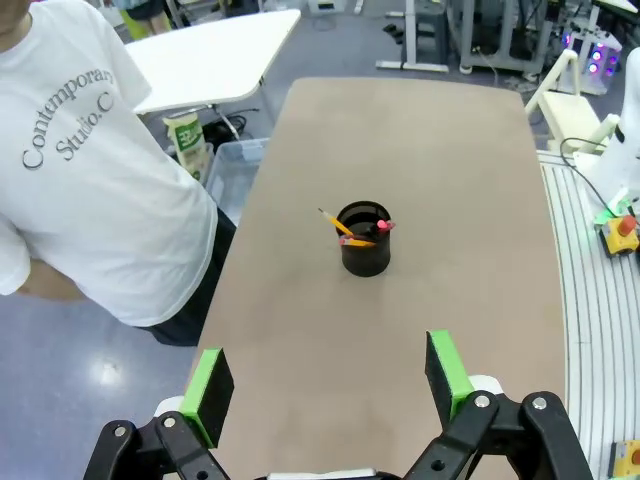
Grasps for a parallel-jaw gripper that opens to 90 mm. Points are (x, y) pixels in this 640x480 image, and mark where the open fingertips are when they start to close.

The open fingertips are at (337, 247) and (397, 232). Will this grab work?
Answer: Yes

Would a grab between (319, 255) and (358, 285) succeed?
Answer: No

